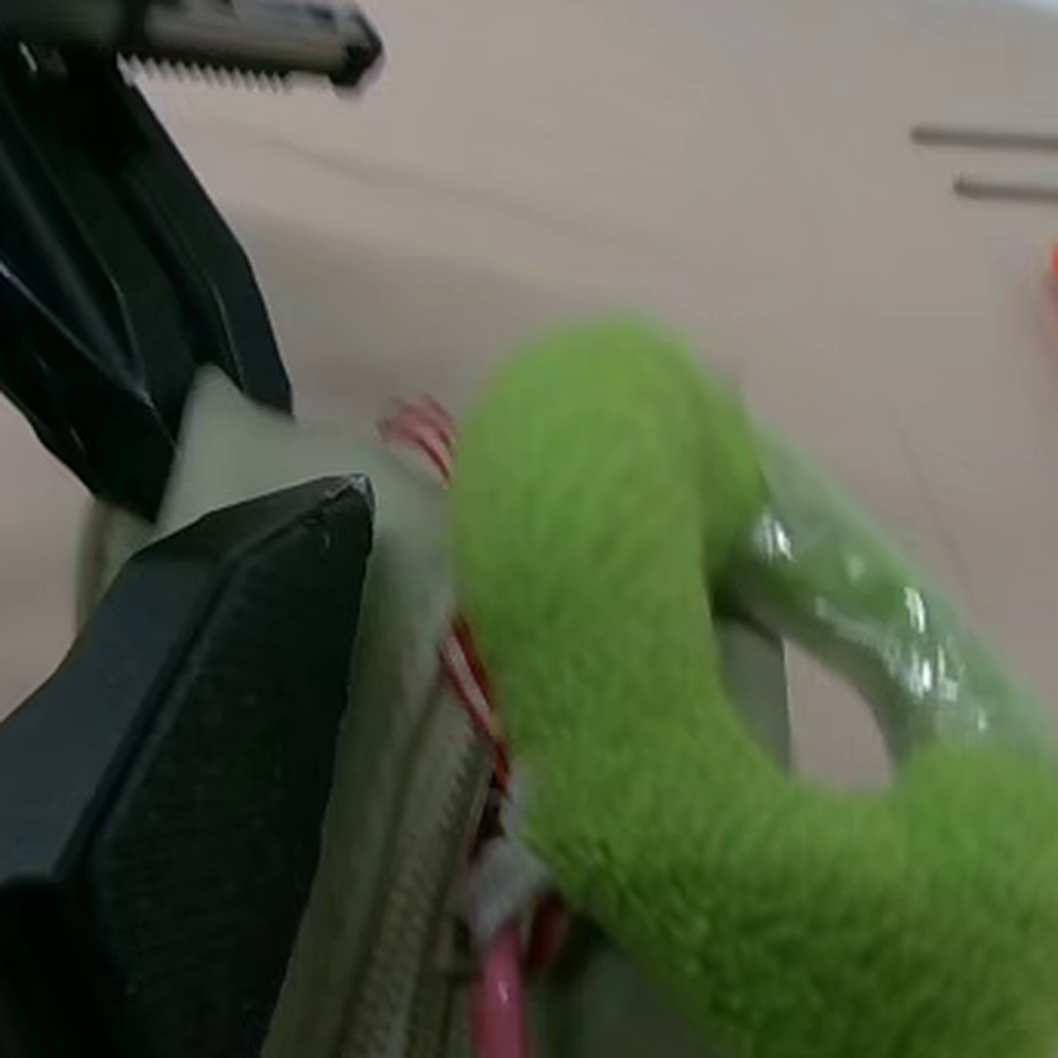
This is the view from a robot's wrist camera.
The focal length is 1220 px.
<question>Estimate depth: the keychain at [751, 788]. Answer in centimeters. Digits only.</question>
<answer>9</answer>
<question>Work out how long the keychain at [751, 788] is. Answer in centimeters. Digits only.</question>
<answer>6</answer>
